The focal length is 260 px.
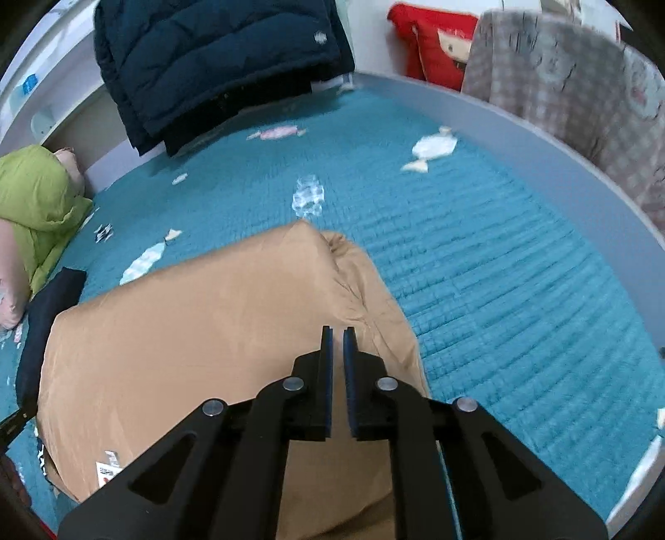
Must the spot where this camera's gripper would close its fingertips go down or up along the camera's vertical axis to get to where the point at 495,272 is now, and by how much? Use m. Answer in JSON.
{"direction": "up", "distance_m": 0.034}

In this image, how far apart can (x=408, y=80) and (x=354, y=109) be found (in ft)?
0.514

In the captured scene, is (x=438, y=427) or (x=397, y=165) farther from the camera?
(x=397, y=165)

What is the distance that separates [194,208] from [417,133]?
41.4 cm

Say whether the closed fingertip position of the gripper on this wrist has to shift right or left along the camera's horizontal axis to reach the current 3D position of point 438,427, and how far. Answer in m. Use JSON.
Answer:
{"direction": "right", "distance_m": 0.032}

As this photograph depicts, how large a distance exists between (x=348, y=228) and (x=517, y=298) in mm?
184

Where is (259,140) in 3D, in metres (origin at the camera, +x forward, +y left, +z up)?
(0.528, 0.169, 0.303)

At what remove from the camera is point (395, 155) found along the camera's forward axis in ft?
1.184

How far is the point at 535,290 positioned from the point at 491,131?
0.279m

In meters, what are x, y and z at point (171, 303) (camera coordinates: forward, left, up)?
(0.189, 0.138, -0.029)

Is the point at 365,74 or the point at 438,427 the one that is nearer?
the point at 438,427

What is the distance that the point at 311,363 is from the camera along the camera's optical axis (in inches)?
3.65

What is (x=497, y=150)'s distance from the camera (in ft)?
1.023

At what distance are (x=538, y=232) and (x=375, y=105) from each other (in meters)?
0.507

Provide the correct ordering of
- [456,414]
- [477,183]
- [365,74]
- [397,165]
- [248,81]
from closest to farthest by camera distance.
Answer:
[456,414]
[477,183]
[397,165]
[248,81]
[365,74]

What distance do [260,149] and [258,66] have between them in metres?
0.207

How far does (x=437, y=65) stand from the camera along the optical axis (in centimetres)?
62.8

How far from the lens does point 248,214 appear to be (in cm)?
32.9

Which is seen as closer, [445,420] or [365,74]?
[445,420]

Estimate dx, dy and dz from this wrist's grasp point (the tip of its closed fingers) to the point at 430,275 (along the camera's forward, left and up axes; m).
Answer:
(0.085, -0.085, 0.032)

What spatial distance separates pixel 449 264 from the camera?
0.710 ft

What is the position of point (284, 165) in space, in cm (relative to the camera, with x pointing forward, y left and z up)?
(40.6, 8.0, 17.8)

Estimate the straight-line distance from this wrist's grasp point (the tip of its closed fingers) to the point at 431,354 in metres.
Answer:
0.085

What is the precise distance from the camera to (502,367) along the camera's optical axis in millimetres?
148

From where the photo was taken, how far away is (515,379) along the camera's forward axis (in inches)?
5.45

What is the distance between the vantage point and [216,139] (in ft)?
2.093

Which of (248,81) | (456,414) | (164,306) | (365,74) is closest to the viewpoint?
(456,414)
